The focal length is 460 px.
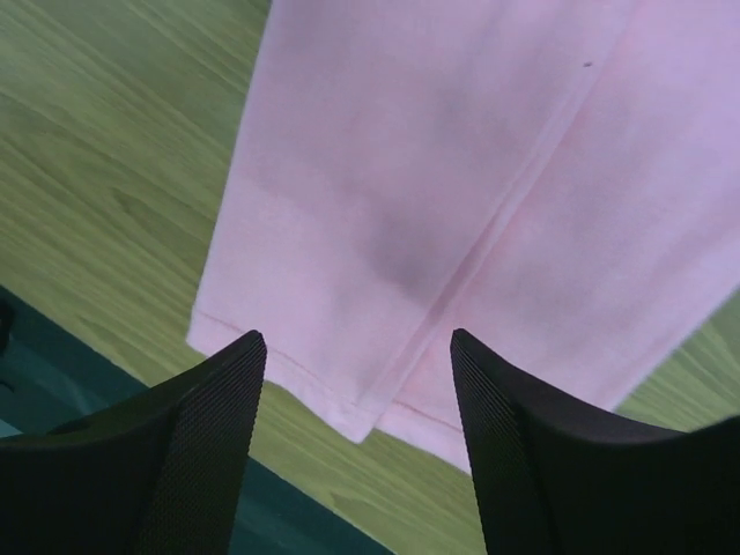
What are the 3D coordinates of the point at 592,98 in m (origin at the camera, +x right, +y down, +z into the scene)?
(0.076, -0.063, 0.157)

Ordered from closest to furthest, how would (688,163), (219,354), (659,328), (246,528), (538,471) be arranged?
(538,471)
(219,354)
(688,163)
(659,328)
(246,528)

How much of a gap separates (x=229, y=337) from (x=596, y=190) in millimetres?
189

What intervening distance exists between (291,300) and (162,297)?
2.97 inches

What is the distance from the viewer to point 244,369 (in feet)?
0.413

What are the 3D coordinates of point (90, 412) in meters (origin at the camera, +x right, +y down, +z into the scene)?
(-0.192, 0.089, 0.308)

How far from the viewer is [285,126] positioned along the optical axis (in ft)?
0.607

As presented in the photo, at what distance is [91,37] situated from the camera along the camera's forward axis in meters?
0.184

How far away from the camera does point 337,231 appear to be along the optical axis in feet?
0.666

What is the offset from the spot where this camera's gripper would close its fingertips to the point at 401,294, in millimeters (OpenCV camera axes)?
(19, -13, 62)

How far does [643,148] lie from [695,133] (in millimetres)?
16

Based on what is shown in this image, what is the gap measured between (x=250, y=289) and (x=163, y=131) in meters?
0.082

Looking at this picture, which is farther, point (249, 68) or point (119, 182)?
point (119, 182)

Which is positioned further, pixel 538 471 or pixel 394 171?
pixel 394 171

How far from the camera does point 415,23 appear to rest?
0.157 meters

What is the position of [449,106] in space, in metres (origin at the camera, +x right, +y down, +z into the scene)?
(0.028, -0.064, 0.168)

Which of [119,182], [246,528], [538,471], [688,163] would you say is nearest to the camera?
[538,471]

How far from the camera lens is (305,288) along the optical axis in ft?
0.726

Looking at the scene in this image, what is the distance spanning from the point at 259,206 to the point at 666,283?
17.4 centimetres

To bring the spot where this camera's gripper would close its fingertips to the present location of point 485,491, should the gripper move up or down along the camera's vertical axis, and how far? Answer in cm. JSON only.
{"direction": "down", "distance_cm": 3.1}

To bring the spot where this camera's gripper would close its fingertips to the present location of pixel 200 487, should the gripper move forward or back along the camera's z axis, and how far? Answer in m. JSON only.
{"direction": "back", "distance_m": 0.054}

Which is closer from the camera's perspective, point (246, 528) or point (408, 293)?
point (408, 293)

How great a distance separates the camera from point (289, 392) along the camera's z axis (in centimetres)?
25.9

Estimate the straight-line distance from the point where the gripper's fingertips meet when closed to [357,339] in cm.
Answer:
7.2

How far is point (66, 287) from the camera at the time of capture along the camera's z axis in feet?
0.843

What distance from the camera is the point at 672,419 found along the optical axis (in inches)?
8.37
